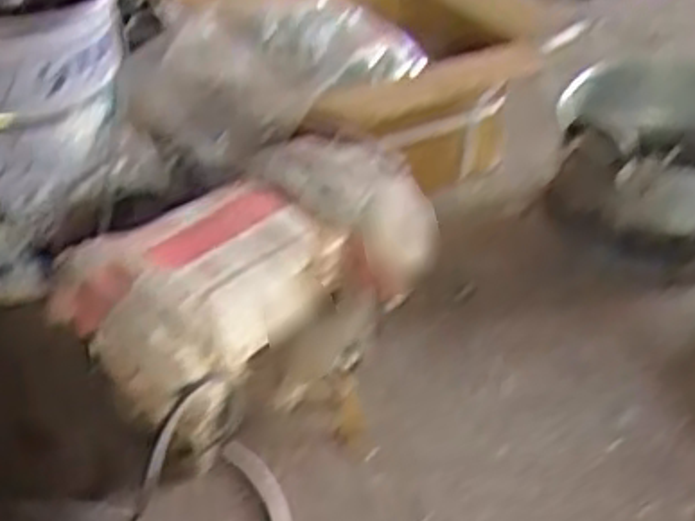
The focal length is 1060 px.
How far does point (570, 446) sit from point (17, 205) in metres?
0.650

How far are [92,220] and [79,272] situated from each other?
23.7cm

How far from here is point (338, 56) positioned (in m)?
1.247

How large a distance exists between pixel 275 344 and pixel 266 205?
5.72 inches

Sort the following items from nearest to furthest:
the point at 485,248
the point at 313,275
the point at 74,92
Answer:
the point at 313,275 → the point at 74,92 → the point at 485,248

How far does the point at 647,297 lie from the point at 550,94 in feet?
1.032

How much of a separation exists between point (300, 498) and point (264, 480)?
0.128ft

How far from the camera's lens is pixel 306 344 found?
1.022 metres

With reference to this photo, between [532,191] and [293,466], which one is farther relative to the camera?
[532,191]

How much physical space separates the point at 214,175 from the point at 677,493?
0.593m

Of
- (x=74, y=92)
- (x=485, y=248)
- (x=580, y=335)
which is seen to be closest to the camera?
(x=74, y=92)

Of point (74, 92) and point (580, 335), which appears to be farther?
point (580, 335)

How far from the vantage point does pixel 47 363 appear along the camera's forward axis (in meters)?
1.100

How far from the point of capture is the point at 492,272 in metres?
1.354

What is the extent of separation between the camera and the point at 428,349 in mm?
1221

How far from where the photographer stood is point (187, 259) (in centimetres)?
97.9

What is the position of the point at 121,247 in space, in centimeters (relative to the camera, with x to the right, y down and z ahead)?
(-21.6, -1.3, 100.1)

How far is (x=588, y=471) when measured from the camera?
1080mm

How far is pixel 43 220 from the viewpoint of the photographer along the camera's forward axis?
1174 mm

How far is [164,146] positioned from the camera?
1.217 meters

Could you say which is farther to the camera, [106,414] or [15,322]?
[15,322]

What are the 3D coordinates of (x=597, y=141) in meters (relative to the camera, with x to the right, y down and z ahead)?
(0.283, -0.136, 1.233)

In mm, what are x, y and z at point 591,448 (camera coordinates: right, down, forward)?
(249, 193, 1105)
